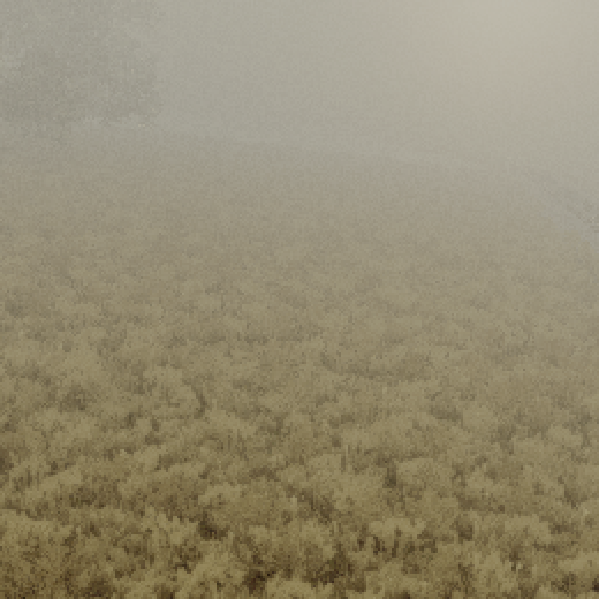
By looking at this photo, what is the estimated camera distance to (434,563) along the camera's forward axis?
7.55m

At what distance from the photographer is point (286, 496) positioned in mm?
9224

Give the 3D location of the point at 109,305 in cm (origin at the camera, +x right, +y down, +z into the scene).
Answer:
(-367, 9, 1515)

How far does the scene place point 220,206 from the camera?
27.2 m

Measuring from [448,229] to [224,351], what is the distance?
16800 millimetres

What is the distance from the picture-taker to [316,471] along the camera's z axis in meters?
9.68

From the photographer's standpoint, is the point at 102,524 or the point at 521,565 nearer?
the point at 521,565

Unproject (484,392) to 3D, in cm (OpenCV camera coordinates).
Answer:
(308, 152, 1189)

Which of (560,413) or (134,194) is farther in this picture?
(134,194)

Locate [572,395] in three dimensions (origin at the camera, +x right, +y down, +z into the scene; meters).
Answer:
(4.74, 1.64, 12.31)

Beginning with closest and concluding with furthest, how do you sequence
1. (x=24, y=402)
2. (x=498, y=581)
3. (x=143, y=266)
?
(x=498, y=581)
(x=24, y=402)
(x=143, y=266)

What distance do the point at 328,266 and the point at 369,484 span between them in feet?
39.0

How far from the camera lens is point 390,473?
1009 centimetres

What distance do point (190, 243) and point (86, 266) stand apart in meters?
3.96

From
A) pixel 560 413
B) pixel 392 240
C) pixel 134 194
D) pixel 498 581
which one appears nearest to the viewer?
pixel 498 581

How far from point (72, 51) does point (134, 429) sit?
102ft

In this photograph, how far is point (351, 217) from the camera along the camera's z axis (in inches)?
1112

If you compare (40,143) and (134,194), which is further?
(40,143)

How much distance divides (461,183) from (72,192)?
2696 cm

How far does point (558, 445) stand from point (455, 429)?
1568mm
